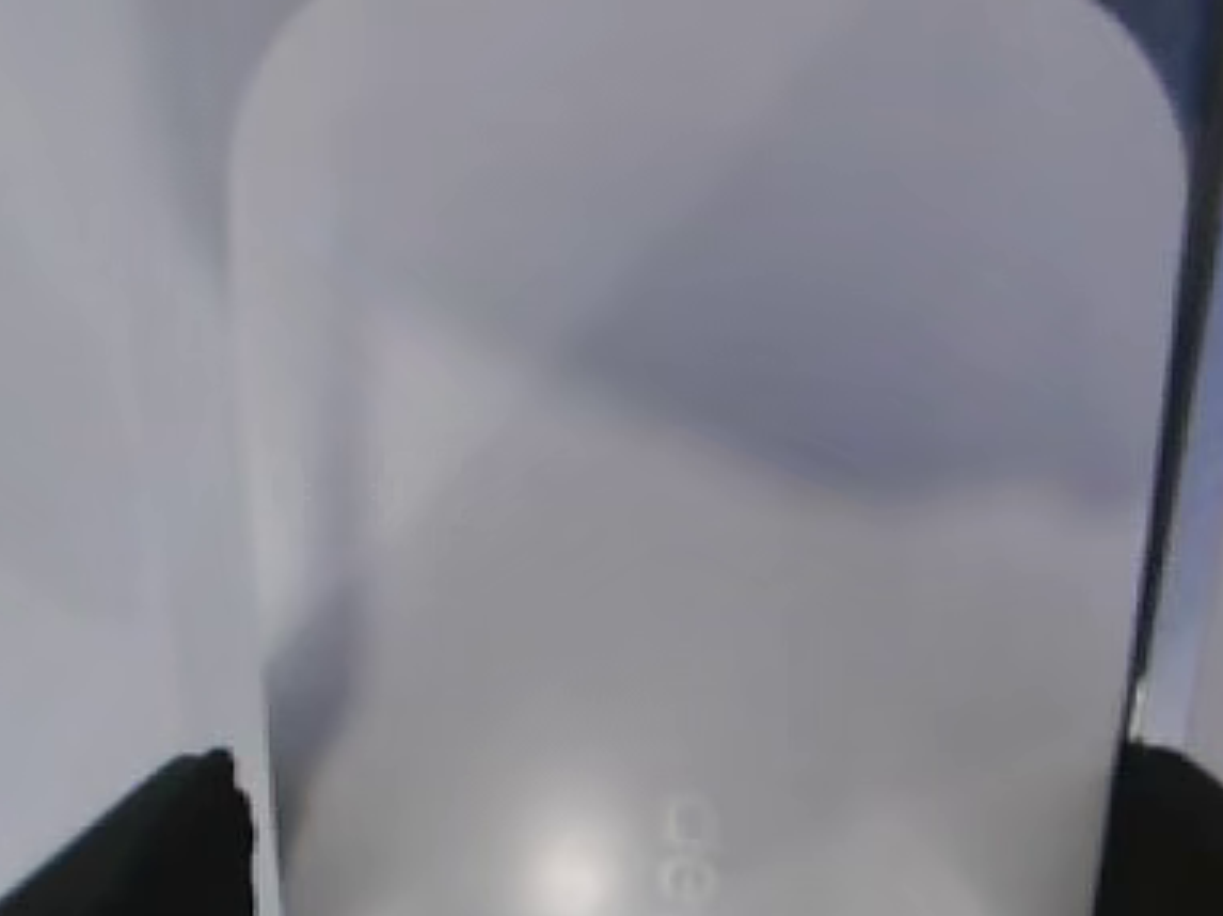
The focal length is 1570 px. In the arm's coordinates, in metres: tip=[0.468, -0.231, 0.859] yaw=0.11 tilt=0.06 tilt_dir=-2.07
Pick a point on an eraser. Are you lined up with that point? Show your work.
Eraser: at (705, 674)
Spot straight below the gripper: (661, 847)
Offset right in the image ≈ 0.003 m
Offset up in the image ≈ 0.018 m
Image right, in the arm's axes = (cos(yaw), sin(yaw)) = (cos(0.11), sin(0.11)) = (0.994, 0.110)
Image up, in the arm's axes = (-sin(yaw), cos(yaw)) = (-0.110, 0.994)
Move = offset right × image right + offset up × image up = 0.003 × (0.994, 0.110) + 0.018 × (-0.110, 0.994) = (0.001, 0.018) m
Target = tip + move = (0.468, -0.231) + (0.001, 0.018) = (0.469, -0.213) m
Length of the move = √(0.001² + 0.018²) = 0.018 m
Lined up (within 0.02 m)? 0.018 < 0.02, so yes
